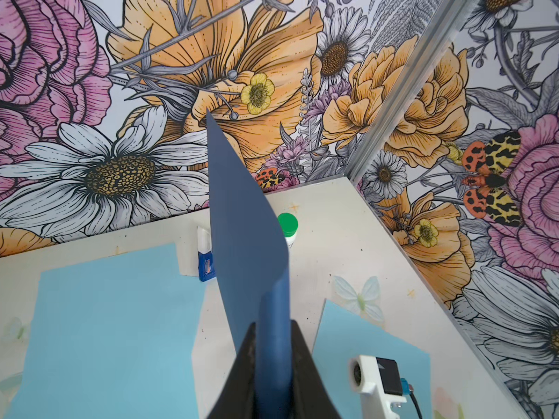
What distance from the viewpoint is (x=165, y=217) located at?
0.504 m

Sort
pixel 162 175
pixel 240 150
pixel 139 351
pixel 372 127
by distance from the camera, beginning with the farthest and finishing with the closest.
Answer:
1. pixel 372 127
2. pixel 240 150
3. pixel 162 175
4. pixel 139 351

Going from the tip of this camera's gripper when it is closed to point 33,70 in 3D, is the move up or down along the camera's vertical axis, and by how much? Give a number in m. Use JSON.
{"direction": "up", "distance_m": 0.184}

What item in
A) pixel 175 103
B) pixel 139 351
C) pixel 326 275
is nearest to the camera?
pixel 175 103

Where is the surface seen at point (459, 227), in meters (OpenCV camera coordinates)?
(0.378, 0.035, 0.501)

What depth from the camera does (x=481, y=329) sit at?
0.515 m

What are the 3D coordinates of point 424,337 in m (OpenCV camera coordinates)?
(0.281, 0.232, 0.468)

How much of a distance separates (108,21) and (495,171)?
0.607m

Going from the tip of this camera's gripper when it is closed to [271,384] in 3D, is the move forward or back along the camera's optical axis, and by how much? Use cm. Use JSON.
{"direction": "back", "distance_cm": 3.3}

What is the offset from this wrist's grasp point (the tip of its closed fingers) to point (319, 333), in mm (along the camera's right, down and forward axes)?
(72, 161, 333)

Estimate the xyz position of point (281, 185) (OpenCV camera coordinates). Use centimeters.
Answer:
(0.2, -6.0, 61.3)

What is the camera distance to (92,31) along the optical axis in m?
0.234

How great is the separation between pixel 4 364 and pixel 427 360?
663 mm

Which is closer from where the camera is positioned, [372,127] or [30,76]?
[30,76]

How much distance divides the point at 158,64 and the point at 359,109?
16.12 inches

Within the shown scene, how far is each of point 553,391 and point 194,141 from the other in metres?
0.753

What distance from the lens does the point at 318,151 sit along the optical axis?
22.51 inches

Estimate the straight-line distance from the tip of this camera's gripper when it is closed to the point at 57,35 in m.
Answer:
0.330

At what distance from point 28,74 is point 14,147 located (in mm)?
97

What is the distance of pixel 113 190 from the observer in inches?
15.35

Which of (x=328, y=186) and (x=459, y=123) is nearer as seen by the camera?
(x=459, y=123)

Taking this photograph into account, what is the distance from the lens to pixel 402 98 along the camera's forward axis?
20.55 inches

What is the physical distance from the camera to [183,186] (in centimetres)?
45.5

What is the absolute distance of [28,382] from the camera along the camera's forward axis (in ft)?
1.034

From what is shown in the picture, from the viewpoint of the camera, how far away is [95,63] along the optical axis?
0.835ft

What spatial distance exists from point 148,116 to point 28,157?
0.504 ft

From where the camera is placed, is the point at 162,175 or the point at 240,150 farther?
the point at 240,150
